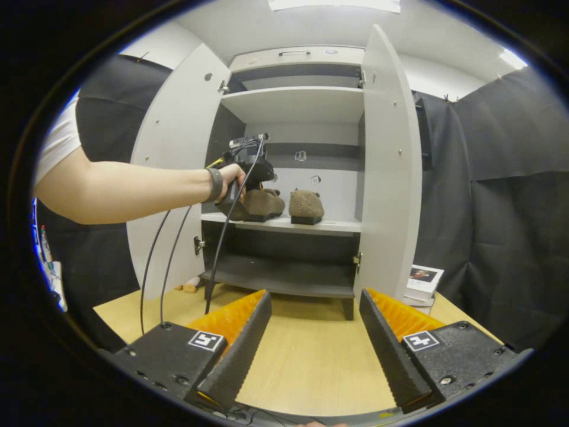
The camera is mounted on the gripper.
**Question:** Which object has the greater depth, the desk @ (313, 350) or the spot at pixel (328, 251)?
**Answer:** the spot at pixel (328, 251)

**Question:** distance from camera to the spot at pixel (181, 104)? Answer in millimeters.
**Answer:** 353 mm

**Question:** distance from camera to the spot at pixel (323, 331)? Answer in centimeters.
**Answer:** 40.6 cm

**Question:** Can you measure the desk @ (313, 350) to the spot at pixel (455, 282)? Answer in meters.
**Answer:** 1.132 m

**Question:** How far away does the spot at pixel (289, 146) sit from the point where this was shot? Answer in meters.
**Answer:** 0.719 m

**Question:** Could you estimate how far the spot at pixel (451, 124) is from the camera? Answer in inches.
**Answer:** 28.3 in

